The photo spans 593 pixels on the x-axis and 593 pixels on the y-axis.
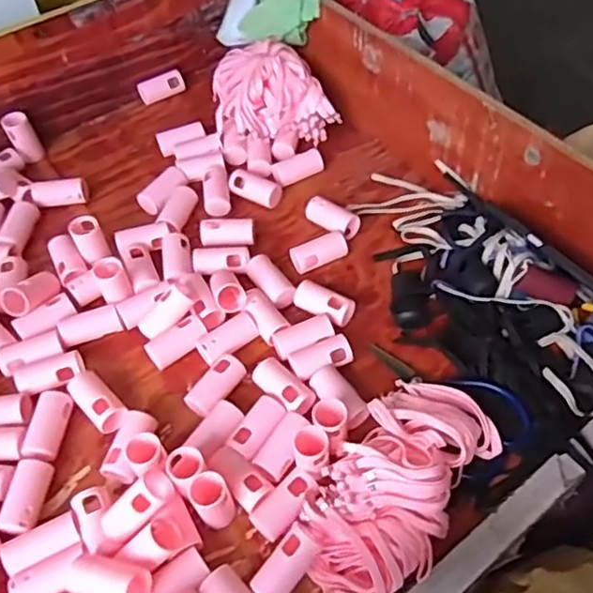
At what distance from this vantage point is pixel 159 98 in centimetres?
96.6

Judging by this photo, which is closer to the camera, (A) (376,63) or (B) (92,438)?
(B) (92,438)

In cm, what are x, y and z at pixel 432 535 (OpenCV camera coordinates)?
(11.5, 20.1, 51.7)

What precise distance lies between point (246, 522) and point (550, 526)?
2.555ft

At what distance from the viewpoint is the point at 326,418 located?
0.57m

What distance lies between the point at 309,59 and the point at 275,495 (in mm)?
610

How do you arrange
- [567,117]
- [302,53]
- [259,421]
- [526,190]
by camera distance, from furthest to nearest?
[567,117] > [302,53] > [526,190] > [259,421]

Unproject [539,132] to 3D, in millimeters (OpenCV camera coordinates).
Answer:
(250, -167, 629)

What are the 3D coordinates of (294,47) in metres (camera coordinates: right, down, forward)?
(-0.001, -0.347, 0.883)

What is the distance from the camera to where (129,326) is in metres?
0.69

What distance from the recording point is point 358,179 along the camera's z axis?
0.83 metres

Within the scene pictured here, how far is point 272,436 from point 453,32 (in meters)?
0.68

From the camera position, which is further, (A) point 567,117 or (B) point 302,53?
(A) point 567,117

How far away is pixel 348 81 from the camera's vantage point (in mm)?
862

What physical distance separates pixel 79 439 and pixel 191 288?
0.19 metres

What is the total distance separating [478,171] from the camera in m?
0.73

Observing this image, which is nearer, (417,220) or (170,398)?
(170,398)

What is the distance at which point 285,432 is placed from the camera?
599mm

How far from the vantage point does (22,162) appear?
0.88 m

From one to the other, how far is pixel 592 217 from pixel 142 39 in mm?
668

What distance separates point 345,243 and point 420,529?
341 mm

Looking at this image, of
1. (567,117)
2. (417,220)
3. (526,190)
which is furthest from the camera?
(567,117)

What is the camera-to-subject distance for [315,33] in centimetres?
85.5
